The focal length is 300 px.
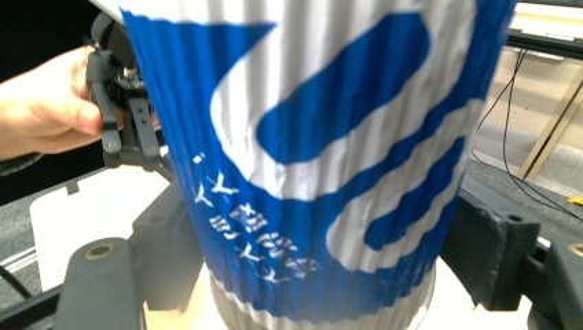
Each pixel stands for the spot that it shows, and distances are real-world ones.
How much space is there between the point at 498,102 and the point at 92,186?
5.536ft

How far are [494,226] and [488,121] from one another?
5.810 feet

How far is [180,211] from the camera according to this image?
0.072 m

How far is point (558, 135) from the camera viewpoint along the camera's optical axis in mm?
1359

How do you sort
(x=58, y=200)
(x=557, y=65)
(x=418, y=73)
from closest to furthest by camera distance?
1. (x=418, y=73)
2. (x=58, y=200)
3. (x=557, y=65)

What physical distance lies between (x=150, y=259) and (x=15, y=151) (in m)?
0.264

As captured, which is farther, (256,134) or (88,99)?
(88,99)

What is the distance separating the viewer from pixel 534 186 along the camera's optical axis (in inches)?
58.20

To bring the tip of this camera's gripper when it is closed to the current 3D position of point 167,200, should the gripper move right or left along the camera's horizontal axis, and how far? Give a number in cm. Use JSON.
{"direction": "left", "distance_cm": 3.9}

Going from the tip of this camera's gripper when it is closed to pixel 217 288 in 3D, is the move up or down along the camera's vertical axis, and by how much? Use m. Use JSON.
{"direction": "down", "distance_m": 0.023}

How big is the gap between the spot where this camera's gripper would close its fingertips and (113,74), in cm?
17.7

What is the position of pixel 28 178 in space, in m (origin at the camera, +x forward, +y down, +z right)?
(1.389, 0.064, -1.231)

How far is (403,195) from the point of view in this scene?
52 mm

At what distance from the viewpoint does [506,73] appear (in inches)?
53.59

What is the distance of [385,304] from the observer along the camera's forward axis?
66 mm

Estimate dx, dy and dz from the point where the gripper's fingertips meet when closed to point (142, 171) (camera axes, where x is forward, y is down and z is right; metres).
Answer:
(0.527, 0.008, -0.328)

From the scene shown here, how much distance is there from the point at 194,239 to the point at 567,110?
1746 mm

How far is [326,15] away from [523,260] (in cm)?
7.0

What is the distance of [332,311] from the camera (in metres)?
0.064

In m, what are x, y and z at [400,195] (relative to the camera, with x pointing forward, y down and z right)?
(0.052, 0.005, 0.019)

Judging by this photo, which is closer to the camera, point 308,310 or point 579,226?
point 308,310

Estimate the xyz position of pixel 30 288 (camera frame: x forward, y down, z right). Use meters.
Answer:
(1.191, 0.496, -1.042)

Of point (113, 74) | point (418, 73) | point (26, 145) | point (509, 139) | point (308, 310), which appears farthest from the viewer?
point (509, 139)

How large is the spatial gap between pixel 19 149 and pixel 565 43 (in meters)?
1.299

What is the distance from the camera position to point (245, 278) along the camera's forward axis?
0.203 feet

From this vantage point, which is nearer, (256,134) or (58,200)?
(256,134)

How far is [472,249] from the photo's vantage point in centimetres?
7.5
